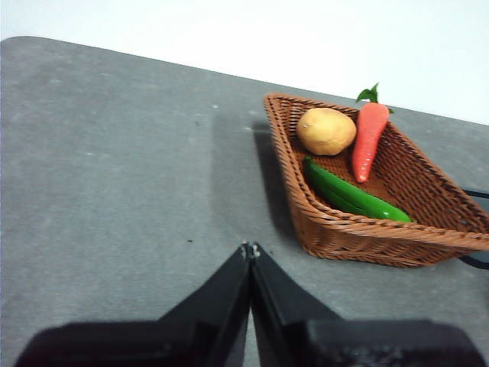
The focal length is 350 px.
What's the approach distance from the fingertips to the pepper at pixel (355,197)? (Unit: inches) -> 8.6 inches
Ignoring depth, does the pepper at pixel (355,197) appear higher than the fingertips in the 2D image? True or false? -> true
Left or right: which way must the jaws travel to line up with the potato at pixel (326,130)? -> right
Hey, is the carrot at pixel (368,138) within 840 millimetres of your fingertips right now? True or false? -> true
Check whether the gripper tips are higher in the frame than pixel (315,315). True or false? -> true
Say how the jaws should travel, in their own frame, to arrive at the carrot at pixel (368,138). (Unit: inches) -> right: 6.2 inches, down: 1.3 inches, forward: 13.9 inches
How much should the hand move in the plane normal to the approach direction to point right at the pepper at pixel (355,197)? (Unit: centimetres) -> right: 10.5 centimetres, down: 6.5 centimetres
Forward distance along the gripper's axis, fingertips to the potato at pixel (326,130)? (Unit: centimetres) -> 33.4 centimetres
